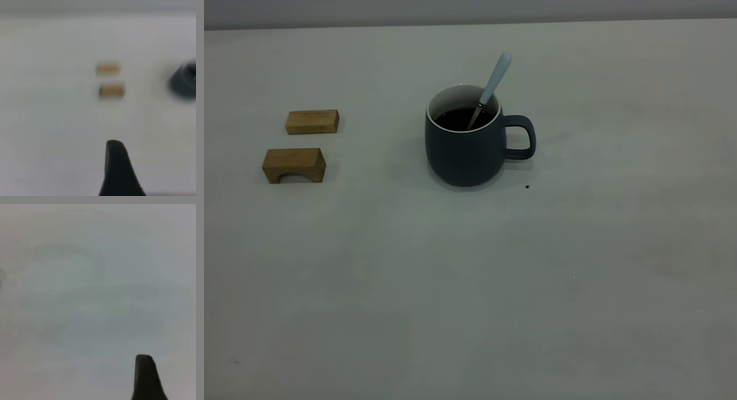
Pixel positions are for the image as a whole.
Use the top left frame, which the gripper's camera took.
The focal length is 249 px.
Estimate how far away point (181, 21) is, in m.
0.784
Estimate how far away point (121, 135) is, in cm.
61.2
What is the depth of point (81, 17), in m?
0.794
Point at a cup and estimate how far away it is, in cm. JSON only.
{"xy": [184, 81], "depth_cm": 61.6}
